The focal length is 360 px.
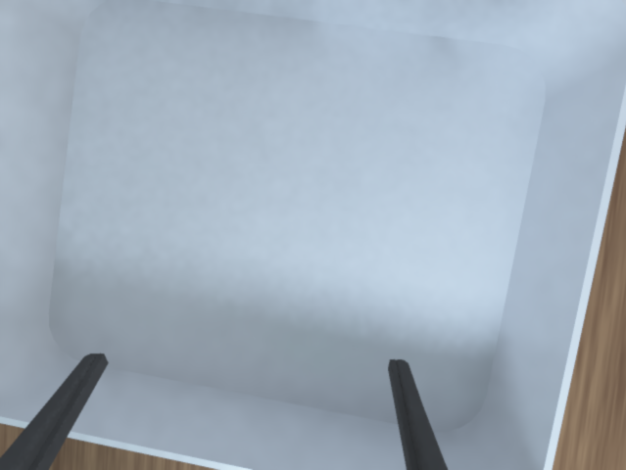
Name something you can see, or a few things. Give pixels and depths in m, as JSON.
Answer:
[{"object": "bin", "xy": [305, 220], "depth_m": 0.235}]

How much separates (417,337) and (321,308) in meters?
0.064

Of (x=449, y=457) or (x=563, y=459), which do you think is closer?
(x=449, y=457)

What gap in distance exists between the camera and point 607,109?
16.3 centimetres

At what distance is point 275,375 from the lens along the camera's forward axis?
0.794 feet

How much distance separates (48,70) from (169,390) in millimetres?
212

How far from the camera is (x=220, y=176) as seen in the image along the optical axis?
23.8 cm

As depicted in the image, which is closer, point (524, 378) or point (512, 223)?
point (524, 378)

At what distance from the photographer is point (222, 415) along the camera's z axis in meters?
0.217

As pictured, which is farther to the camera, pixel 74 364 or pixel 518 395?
pixel 74 364

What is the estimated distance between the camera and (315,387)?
0.789 feet

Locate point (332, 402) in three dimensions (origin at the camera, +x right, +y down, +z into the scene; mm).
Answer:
(13, 111, 240)

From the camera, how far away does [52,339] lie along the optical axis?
0.252 metres

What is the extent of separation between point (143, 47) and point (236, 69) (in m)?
0.064

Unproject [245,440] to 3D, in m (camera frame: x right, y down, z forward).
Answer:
(-0.037, 0.112, 0.198)

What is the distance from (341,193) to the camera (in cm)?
23.2

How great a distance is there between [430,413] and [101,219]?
9.99 inches

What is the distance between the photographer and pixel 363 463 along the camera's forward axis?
194mm
